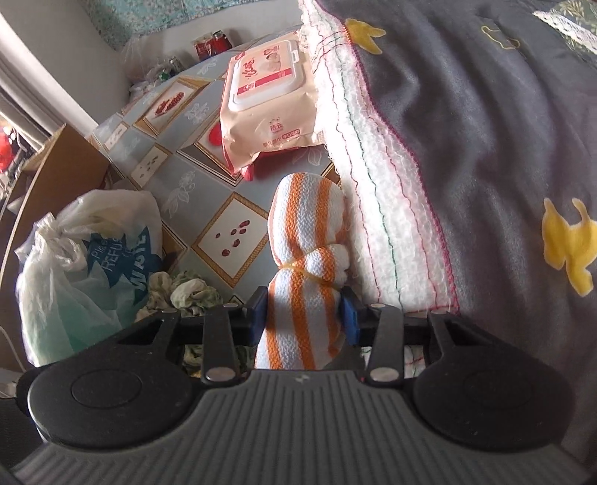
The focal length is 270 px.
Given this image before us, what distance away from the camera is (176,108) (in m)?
0.399

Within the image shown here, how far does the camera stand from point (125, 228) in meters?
0.248

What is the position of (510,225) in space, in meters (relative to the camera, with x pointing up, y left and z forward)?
(0.001, -0.116, 0.124)

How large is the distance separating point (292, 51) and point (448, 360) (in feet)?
0.995

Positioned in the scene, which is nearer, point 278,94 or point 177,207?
point 278,94

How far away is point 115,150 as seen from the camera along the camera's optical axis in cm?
41.8

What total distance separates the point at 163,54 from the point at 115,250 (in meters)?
1.896

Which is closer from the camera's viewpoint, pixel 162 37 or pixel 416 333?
pixel 416 333

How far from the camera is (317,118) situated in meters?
0.229

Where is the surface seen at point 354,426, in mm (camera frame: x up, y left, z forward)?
(-38, -10, 42)

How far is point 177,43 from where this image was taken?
1.431m

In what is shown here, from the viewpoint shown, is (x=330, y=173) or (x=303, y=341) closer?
(x=303, y=341)

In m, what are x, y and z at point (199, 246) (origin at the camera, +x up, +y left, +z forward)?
(-0.018, 0.096, 0.250)

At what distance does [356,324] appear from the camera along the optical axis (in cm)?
9.5

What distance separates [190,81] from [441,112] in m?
0.442

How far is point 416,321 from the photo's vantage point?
0.277 ft

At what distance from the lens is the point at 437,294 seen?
11.4 centimetres

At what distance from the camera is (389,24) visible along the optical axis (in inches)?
8.77

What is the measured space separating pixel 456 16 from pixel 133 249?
0.454m

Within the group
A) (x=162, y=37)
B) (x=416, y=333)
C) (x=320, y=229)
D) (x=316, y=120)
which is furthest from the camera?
(x=162, y=37)

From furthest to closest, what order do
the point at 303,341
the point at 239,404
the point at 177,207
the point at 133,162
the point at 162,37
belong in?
the point at 162,37 > the point at 133,162 > the point at 177,207 > the point at 303,341 > the point at 239,404

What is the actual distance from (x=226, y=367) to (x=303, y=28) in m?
0.332

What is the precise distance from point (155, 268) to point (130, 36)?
1.932 metres
